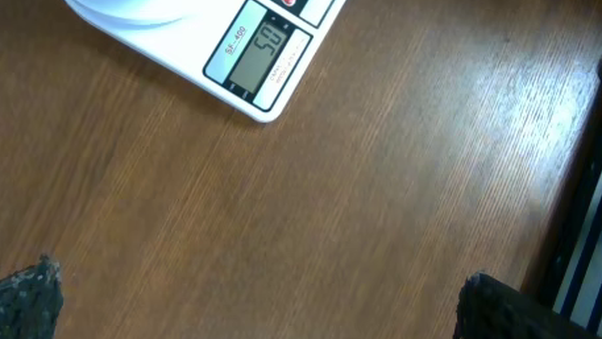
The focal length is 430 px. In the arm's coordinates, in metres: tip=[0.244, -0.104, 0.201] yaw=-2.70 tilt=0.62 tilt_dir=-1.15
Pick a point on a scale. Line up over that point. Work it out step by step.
Scale: at (273, 29)
Where the gripper would land: (261, 236)
Gap right in the image ≈ 0.007 m
Gap up in the image ≈ 0.148 m
Image right, in the arm's axes = (cos(yaw), sin(yaw)) = (cos(-2.70), sin(-2.70)) = (-0.904, -0.427)
Image up, in the arm's axes = (-sin(yaw), cos(yaw)) = (0.427, -0.904)
Move = gap right * image right + gap up * image up = 0.007 * (-0.904, -0.427) + 0.148 * (0.427, -0.904) = (0.057, -0.137) m
New position = tip + move = (0.244, -0.104) + (0.057, -0.137) = (0.301, -0.241) m
Length of the move = sqrt(0.057^2 + (-0.137)^2) = 0.148 m
Lined up before the move (within 0.02 m)? 0.148 >= 0.02, so no
